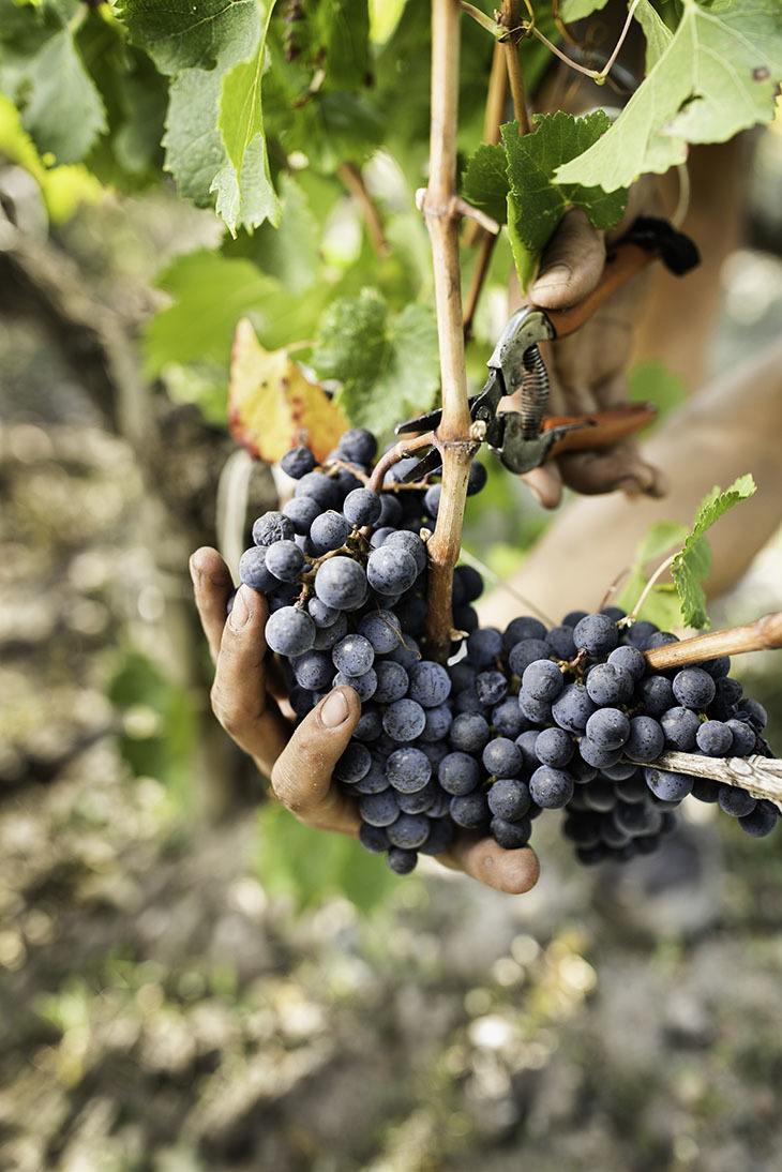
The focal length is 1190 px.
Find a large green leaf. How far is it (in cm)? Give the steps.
Position in the image: (543, 185)
Opposite edges: (522, 286), (567, 115)
Size in pixels = sqrt((567 - 522)^2 + (286 - 115)^2) = 177 px
True size: about 7.5 cm
Distance from the camera = focal length * true size / size in pixels = 1190 * 7.5 / 177 = 50.4 cm
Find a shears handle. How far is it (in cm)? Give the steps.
Position in the image: (630, 265)
Opposite edges: (553, 325), (682, 233)
Size in pixels = sqrt((682 - 553)^2 + (325 - 233)^2) = 158 px
True size: about 7.8 cm
Distance from the camera = focal length * true size / size in pixels = 1190 * 7.8 / 158 = 58.7 cm
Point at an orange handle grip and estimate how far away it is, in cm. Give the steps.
Position in the image: (600, 426)
Opposite edges: (551, 448), (656, 412)
Size in pixels = sqrt((656 - 551)^2 + (448 - 412)^2) = 111 px
True size: about 5.7 cm
Distance from the camera = focal length * true size / size in pixels = 1190 * 5.7 / 111 = 61.1 cm
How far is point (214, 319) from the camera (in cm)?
82.8
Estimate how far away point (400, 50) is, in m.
0.668
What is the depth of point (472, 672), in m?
0.535
